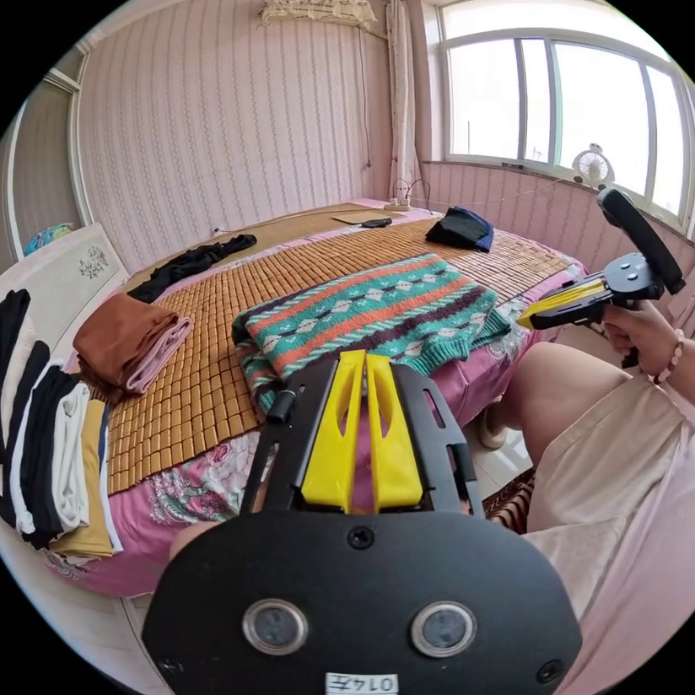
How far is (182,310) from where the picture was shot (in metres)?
0.766

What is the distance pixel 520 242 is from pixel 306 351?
1.229 metres

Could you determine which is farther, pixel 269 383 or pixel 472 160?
pixel 472 160

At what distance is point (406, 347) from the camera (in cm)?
43.7

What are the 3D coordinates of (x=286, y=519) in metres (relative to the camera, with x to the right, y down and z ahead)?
(-0.016, 0.043, 0.049)

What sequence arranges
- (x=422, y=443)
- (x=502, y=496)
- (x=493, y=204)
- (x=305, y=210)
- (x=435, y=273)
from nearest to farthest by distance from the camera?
(x=422, y=443) → (x=502, y=496) → (x=435, y=273) → (x=493, y=204) → (x=305, y=210)

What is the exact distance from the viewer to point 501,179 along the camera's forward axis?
1.357 meters

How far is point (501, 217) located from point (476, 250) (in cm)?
120.2

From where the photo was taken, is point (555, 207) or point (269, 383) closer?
point (269, 383)

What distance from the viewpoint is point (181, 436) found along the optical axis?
36.8cm

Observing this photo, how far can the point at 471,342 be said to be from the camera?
43.1 centimetres

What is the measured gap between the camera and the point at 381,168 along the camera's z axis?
2.138m

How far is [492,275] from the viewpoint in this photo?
0.684 meters

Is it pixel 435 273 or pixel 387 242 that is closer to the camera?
pixel 435 273

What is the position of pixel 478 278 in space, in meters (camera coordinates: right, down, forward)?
(0.417, -0.225, 0.668)

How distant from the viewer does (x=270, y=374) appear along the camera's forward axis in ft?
1.367

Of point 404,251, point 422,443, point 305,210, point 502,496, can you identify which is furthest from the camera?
point 305,210

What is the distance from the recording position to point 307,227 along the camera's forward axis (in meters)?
1.447

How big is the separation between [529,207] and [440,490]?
6.985ft

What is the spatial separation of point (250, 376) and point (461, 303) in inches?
18.59

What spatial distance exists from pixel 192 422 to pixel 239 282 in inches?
25.10

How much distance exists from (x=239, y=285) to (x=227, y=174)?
1.571 metres

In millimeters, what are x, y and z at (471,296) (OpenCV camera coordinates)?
(287, -122, 499)
